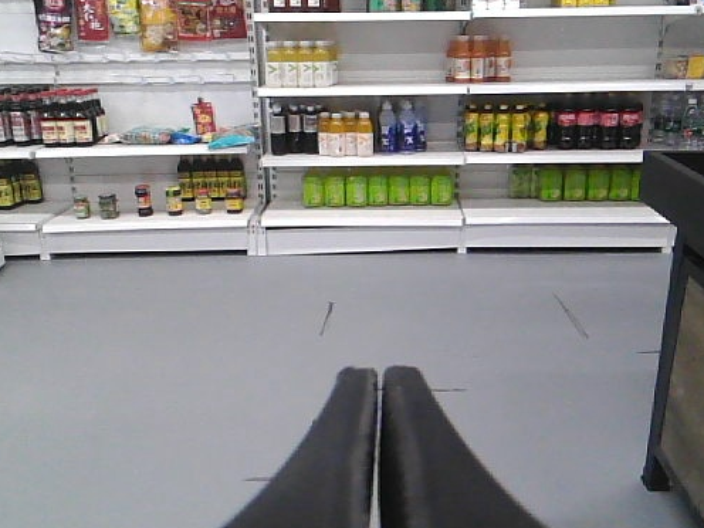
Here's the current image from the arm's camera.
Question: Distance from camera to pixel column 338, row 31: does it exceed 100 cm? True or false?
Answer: true

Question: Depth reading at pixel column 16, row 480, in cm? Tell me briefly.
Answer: I'd say 167 cm.

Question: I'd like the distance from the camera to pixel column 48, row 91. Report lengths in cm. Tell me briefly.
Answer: I'd estimate 320 cm.

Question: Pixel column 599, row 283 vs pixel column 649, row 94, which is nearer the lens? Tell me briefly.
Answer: Pixel column 599, row 283 is nearer the lens.

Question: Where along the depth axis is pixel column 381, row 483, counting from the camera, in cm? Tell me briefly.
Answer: Approximately 11 cm.

